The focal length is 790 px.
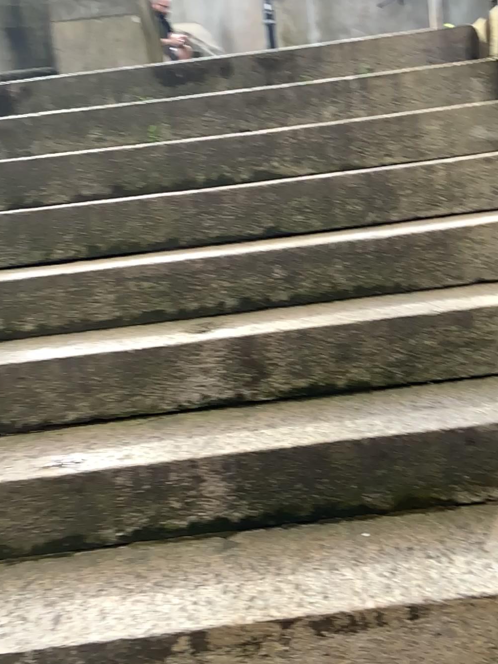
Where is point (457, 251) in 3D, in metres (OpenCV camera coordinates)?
(0.56, -0.21, 2.08)

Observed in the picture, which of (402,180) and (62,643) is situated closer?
(62,643)

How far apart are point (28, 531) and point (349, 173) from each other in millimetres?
1426

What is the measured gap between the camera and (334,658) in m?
1.26

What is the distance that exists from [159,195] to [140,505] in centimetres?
119

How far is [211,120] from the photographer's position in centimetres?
287

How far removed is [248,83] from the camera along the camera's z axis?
314 centimetres

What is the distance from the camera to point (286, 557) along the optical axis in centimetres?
141

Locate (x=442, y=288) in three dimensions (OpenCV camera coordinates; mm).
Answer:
(505, -113, 2042)

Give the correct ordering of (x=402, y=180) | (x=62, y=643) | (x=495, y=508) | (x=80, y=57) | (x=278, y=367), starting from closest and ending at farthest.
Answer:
(x=62, y=643) < (x=495, y=508) < (x=278, y=367) < (x=402, y=180) < (x=80, y=57)

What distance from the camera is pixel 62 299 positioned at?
6.89 feet

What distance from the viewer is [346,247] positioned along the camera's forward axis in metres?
2.09

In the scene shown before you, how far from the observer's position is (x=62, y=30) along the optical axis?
4.64m

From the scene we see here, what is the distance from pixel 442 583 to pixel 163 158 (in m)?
1.82

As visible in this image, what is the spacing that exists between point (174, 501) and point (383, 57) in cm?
223

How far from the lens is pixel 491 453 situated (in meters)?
1.53

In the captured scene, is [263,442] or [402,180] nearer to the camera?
[263,442]

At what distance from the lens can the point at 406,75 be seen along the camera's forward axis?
9.46 ft

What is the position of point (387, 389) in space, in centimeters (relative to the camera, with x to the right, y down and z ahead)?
(31, 13, 178)

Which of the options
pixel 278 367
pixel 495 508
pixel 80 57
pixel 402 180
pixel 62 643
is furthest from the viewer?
pixel 80 57

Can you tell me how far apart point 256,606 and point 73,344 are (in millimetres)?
864

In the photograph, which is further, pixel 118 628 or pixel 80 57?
pixel 80 57

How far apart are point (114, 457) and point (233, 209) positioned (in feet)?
3.36
